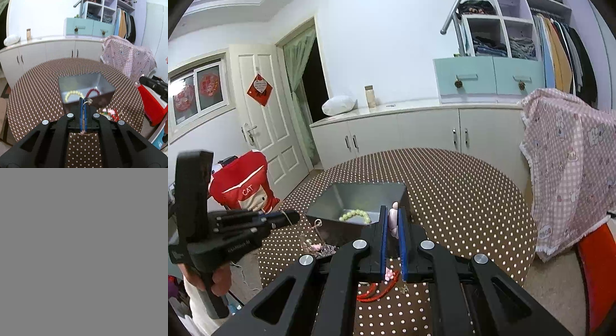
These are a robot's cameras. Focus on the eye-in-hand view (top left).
Find the depth of the grey metal box seen at <106, 84>.
Around 24 centimeters
Please tell me the depth of the dotted tablecloth seen at <33, 98> as seen from the camera.
Around 23 centimeters
How far do you reckon the dotted tablecloth seen at <33, 98> is from the grey metal box seen at <106, 84>?
Around 24 centimeters
Tell me by how much point <101, 32> is farther from the camera than point <136, 55>.
Around 25 centimeters
How far back from the lens is point <102, 77>?
Around 26 centimeters
I want to know how far point <48, 27> is from the camera.
Around 98 centimeters
Compute the depth of point <110, 78> in camera coordinates.
Around 37 centimeters
